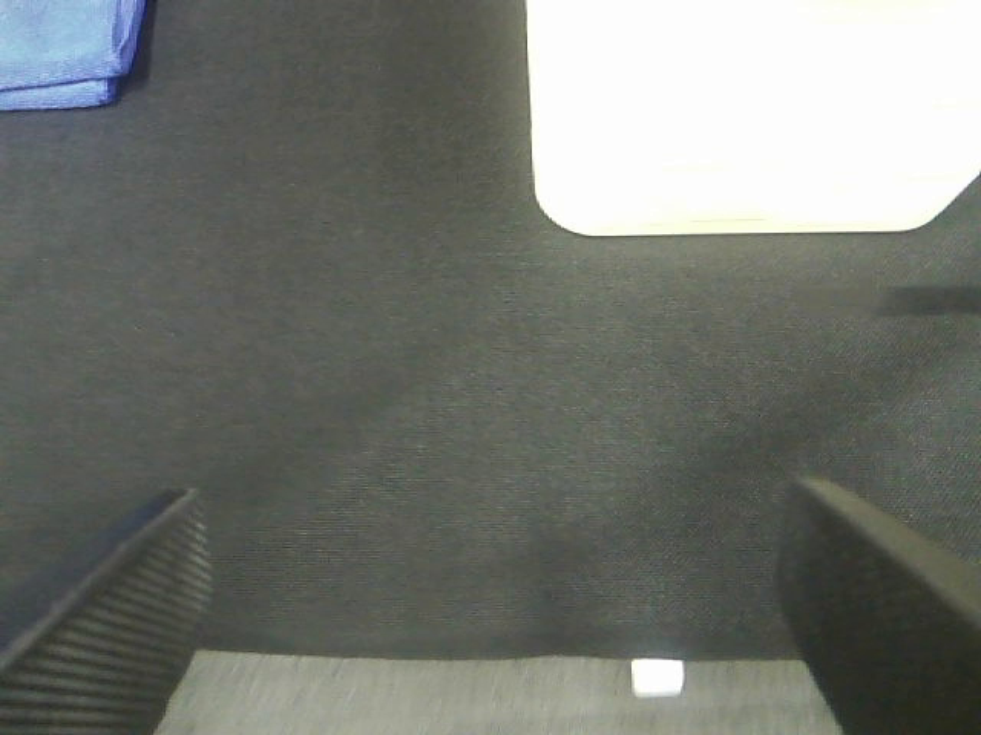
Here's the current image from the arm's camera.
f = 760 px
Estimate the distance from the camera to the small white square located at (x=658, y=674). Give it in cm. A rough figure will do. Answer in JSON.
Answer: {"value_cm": 30}
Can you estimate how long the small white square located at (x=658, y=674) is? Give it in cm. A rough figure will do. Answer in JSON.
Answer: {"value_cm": 2}
